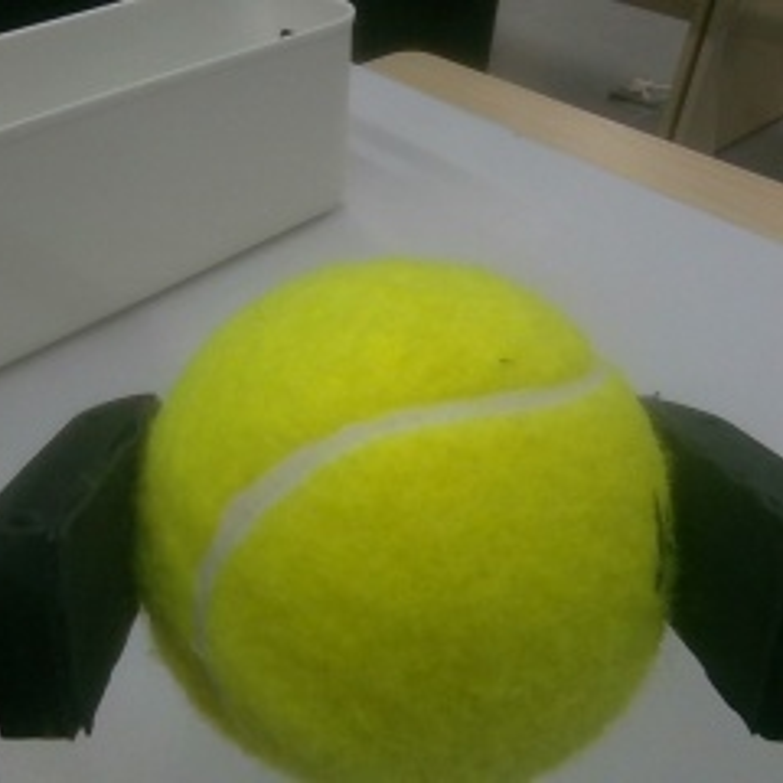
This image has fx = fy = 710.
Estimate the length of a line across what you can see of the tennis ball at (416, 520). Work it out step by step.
Actual size ≈ 5.8 cm
Edge pixels: (141, 520), (657, 520)
Size in pixels = 657 - 141 = 516 px
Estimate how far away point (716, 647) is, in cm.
7.8
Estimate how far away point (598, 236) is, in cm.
35.1
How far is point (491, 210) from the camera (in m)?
0.370
